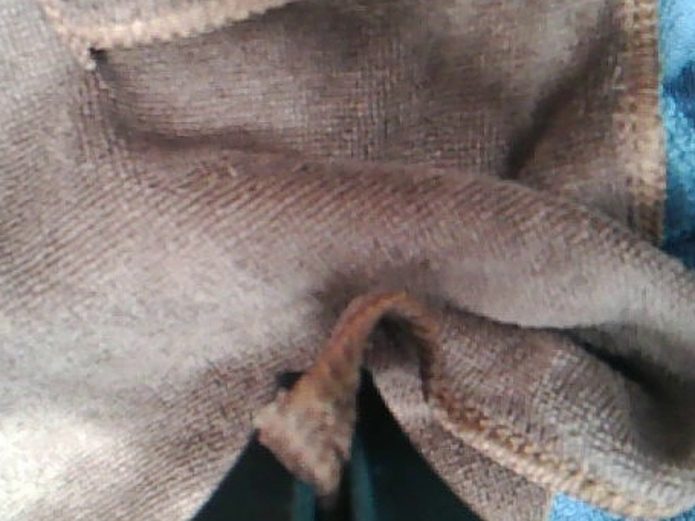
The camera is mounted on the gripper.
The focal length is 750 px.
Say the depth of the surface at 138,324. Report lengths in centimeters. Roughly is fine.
12

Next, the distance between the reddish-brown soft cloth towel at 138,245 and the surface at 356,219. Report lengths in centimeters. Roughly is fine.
3

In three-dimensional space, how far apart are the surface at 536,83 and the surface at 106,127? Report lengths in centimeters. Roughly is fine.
7

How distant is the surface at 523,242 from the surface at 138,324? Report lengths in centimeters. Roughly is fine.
6

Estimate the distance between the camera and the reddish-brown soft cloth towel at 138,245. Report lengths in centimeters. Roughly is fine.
11

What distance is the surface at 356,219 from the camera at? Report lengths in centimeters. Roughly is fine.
11

